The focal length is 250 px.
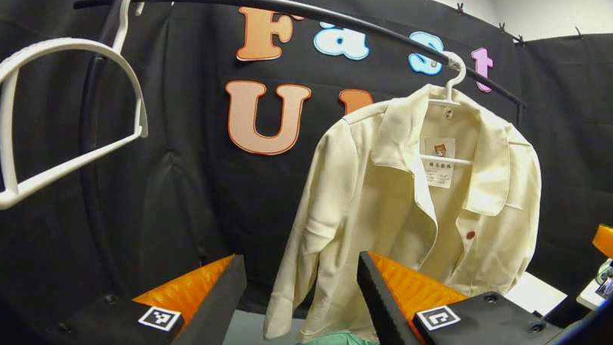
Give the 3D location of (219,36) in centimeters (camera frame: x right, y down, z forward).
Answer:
(-38.5, -67.2, 86.5)

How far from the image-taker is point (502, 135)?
29.1 centimetres

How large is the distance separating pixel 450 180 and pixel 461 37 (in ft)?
3.876

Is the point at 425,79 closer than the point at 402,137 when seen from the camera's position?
No

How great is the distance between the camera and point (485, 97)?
39.50 inches

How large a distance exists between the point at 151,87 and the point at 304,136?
68.2 centimetres

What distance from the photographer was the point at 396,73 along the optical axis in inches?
37.58

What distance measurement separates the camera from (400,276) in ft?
0.381

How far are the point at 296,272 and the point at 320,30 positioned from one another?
3.398 ft

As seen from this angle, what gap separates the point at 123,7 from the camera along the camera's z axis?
0.122 meters

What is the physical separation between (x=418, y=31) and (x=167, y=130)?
4.255 feet

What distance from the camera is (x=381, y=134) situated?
0.363 m

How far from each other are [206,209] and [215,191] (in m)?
0.131

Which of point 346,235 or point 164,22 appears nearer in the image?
point 346,235

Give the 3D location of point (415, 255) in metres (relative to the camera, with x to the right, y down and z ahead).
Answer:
(0.179, 0.160, 0.355)

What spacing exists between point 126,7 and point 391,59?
1.069 metres

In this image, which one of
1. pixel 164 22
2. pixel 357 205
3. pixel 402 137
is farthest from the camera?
pixel 164 22

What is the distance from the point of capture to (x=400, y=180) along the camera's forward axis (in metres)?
0.362

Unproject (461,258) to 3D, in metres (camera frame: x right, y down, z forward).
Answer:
(0.269, 0.179, 0.340)

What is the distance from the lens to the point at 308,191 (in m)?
0.421

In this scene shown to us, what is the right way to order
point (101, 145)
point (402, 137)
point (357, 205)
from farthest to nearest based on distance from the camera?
point (101, 145) → point (357, 205) → point (402, 137)

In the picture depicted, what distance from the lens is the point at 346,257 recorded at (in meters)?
0.403

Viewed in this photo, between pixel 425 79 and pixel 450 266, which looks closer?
pixel 450 266
